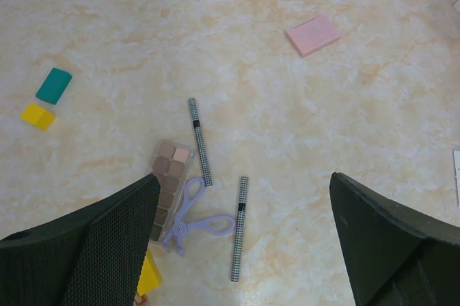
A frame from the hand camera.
Operator: To get the yellow block at (35, 115) to the horizontal middle of the wrist-camera image, which way does it need to be moved sideways?
[A] left [B] right
Robot: [B] right
Operator: From the camera's view, to reach the teal block at (55, 84), which way must the palette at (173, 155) travel horizontally?
[A] right [B] left
Robot: [B] left
Operator: Given that the lilac curler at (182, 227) won't move, must the teal block at (55, 84) go left or right to reach it?
[A] left [B] right
Robot: [B] right
Operator: In this photo, would you say the palette is down or up from the teal block at (55, 84)?
[A] up [B] down
Robot: [B] down
